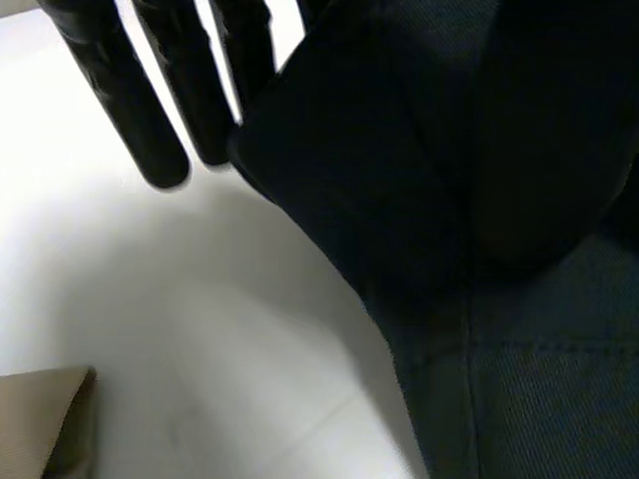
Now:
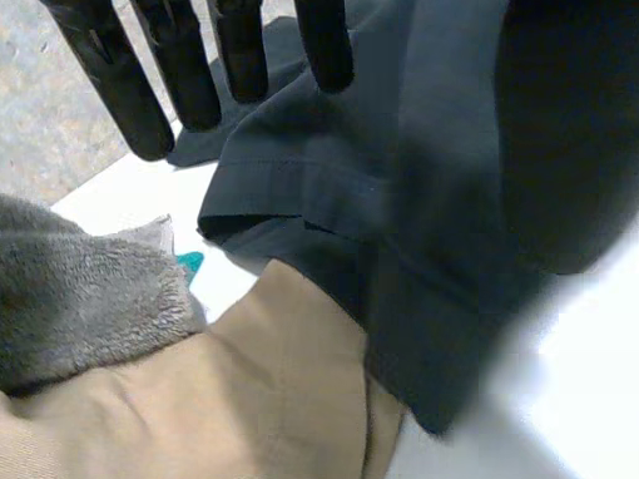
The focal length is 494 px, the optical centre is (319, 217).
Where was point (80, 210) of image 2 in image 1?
out of view
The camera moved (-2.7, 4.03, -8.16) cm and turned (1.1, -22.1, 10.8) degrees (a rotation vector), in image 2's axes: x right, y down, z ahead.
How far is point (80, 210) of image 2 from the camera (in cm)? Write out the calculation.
Same point in image 1: out of view, so can't triangulate
Estimated depth: about 57.7 cm
